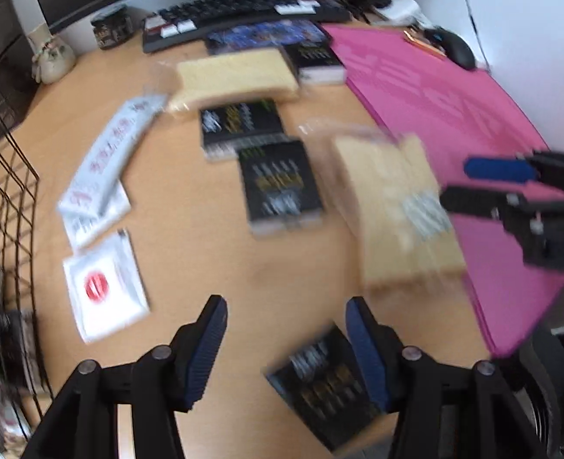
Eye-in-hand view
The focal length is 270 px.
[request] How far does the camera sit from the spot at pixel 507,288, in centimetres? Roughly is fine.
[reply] Around 16 cm.
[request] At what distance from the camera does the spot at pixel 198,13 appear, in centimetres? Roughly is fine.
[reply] It's about 27 cm away.
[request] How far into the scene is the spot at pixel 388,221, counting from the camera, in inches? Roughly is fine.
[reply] 6 in, roughly.
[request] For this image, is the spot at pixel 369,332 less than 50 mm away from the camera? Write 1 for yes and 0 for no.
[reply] 0
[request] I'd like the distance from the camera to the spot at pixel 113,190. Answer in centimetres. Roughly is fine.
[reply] Close to 18 cm.
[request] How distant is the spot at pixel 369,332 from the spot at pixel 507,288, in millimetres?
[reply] 172 mm or so.
